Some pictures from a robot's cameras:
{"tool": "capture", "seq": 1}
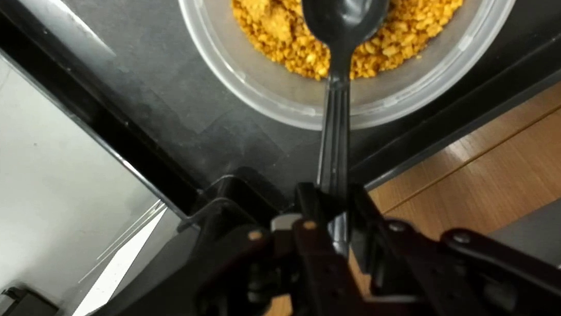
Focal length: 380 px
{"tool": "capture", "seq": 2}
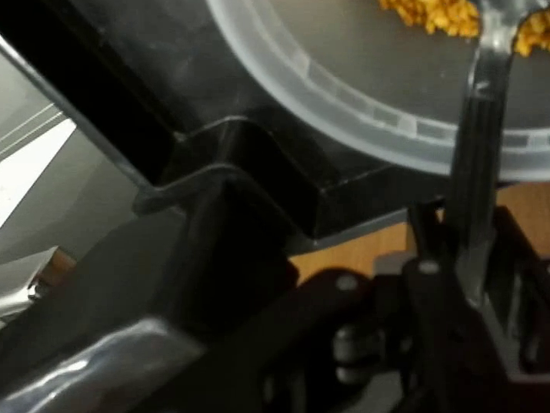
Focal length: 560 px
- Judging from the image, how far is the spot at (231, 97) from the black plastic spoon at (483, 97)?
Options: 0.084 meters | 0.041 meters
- 0.084 meters
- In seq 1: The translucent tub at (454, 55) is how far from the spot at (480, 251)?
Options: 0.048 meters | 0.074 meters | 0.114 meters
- 0.074 meters
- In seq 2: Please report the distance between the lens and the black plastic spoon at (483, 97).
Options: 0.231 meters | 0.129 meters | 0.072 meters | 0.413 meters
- 0.129 meters
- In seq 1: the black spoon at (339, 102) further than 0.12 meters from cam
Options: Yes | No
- Yes
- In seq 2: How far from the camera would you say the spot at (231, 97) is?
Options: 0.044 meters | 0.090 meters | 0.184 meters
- 0.184 meters
